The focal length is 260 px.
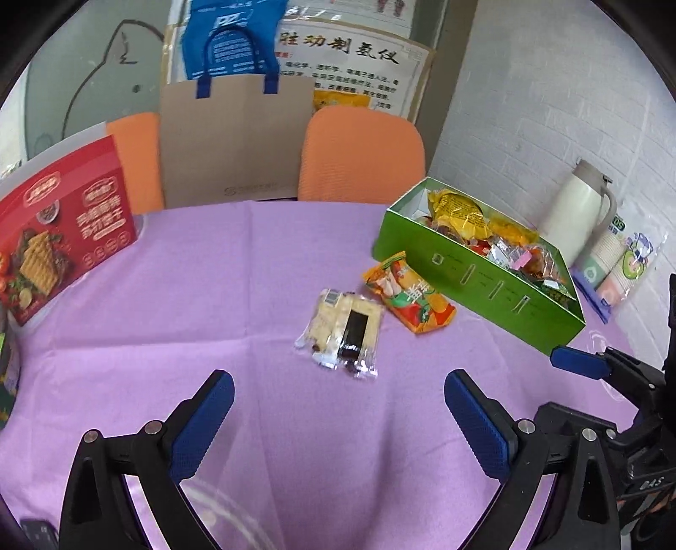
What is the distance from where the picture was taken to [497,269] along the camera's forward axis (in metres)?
0.23

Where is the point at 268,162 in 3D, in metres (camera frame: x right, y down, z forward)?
(-0.197, -0.373, 0.633)

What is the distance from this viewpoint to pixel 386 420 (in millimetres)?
178

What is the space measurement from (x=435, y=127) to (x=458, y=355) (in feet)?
3.43

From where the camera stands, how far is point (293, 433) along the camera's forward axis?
160 millimetres

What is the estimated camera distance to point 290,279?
264 mm

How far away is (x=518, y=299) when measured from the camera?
0.24 meters

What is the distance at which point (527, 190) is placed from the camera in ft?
1.91

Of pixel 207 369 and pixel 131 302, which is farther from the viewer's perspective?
pixel 131 302

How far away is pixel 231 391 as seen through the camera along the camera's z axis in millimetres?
104

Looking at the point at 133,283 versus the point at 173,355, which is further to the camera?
the point at 133,283

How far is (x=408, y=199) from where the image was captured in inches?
13.48

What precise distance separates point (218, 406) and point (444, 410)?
175 millimetres

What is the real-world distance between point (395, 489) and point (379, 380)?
8.9cm

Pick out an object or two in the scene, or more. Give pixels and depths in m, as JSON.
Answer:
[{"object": "chip bag", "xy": [408, 296], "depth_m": 0.244}, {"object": "cracker pack", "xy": [342, 334], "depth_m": 0.209}, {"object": "green box", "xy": [478, 288], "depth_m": 0.259}, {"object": "purple bench", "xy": [211, 296], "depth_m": 0.229}]

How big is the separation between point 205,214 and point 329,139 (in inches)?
15.39

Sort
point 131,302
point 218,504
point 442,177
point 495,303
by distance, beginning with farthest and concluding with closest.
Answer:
1. point 442,177
2. point 495,303
3. point 131,302
4. point 218,504

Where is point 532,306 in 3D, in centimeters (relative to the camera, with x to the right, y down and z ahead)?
(21.4, 1.1, 23.0)
